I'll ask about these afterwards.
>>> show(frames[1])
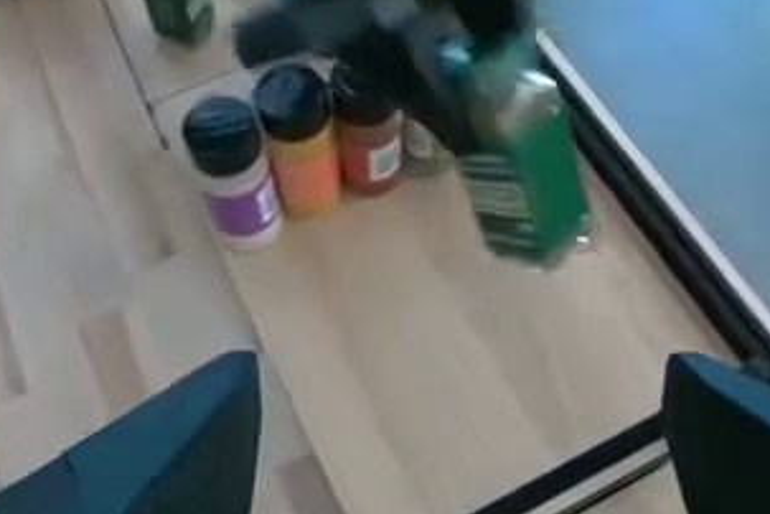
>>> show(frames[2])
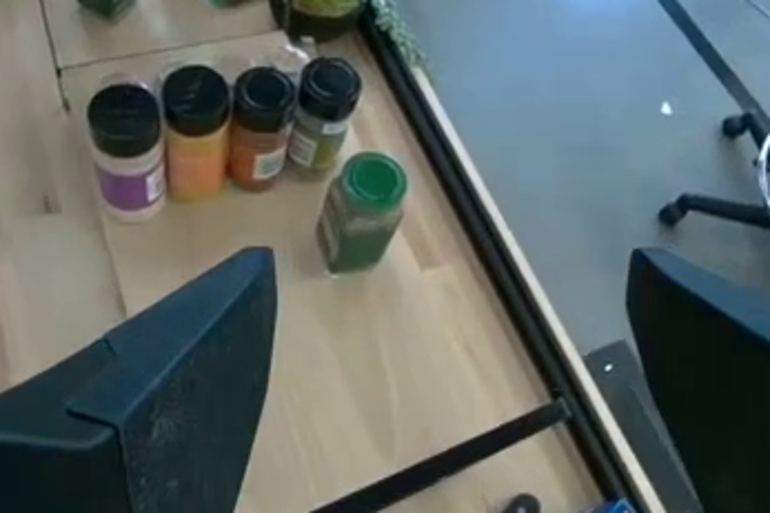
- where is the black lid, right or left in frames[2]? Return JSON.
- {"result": "left"}
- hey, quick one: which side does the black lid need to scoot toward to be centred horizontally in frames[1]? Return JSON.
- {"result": "right"}
